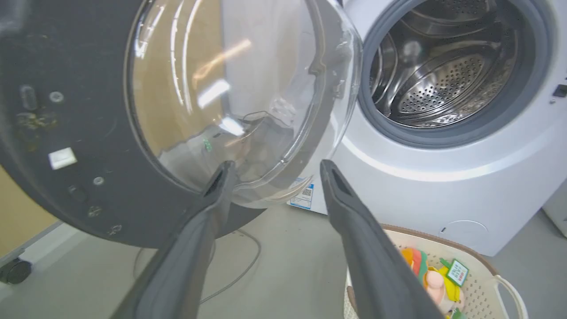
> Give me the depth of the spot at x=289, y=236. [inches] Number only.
27
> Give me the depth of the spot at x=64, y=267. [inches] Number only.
23
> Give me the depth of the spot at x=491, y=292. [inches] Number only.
16
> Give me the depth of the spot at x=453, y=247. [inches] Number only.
18
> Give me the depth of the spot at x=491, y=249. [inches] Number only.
22
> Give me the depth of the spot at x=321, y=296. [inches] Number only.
21
